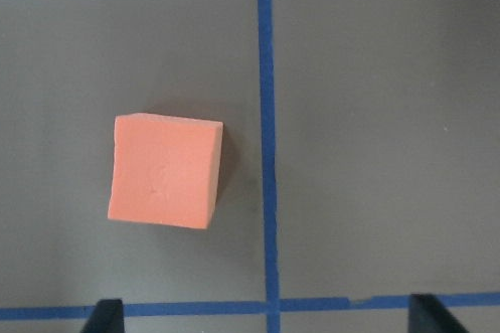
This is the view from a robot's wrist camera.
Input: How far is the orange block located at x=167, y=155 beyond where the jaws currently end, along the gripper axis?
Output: ~4 inches
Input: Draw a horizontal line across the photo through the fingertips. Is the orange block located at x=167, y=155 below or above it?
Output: above
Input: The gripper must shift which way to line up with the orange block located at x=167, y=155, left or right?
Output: left
